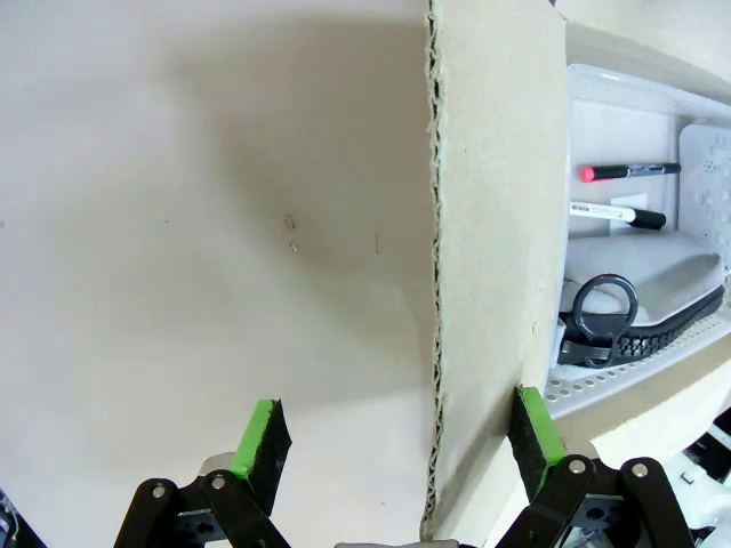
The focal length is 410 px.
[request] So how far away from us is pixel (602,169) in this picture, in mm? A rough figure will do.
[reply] 265
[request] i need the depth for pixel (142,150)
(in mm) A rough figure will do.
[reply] 198
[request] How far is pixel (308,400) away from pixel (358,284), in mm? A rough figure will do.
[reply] 91
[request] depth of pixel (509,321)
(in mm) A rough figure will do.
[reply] 118
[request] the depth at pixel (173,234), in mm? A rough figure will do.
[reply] 219
